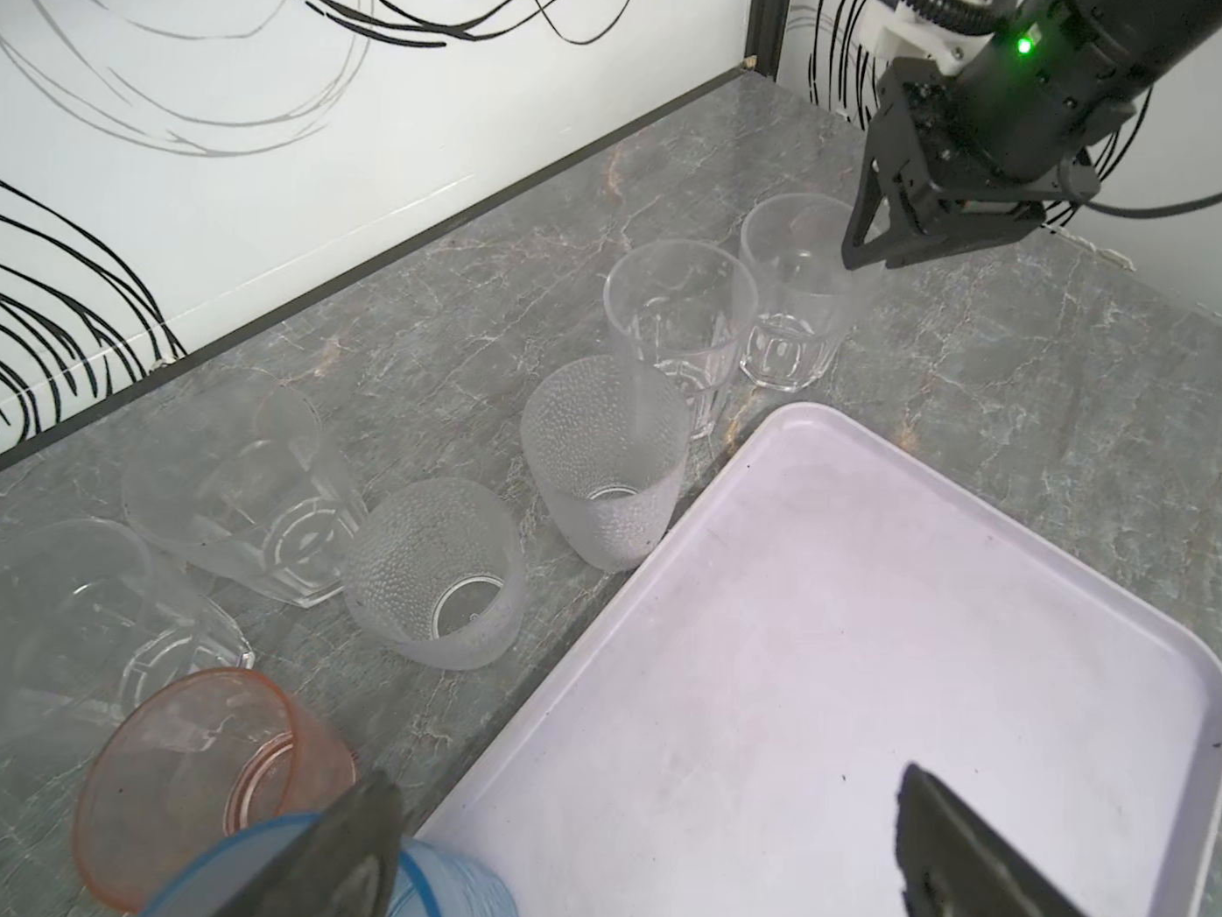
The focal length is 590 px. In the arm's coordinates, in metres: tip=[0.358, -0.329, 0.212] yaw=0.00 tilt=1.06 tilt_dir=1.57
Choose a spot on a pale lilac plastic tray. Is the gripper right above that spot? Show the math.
Pale lilac plastic tray: at (845, 629)
Where the gripper would land: (648, 857)
Gap right in the image ~ 0.106 m
Gap up in the image ~ 0.095 m
Image right, in the arm's axes = (cos(yaw), sin(yaw)) = (cos(0.00), sin(0.00)) = (1.000, 0.000)
Image up, in the arm's axes = (-sin(yaw), cos(yaw)) = (0.000, 1.000)
Move = gap right * image right + gap up * image up = 0.106 * (1.000, 0.000) + 0.095 * (0.000, 1.000) = (0.106, 0.095) m
New position = tip + move = (0.358, -0.329) + (0.106, 0.095) = (0.464, -0.234) m
Distance to move = sqrt(0.106**2 + 0.095**2) = 0.142 m
Lined up (within 0.02 m)? 0.142 >= 0.02, so no
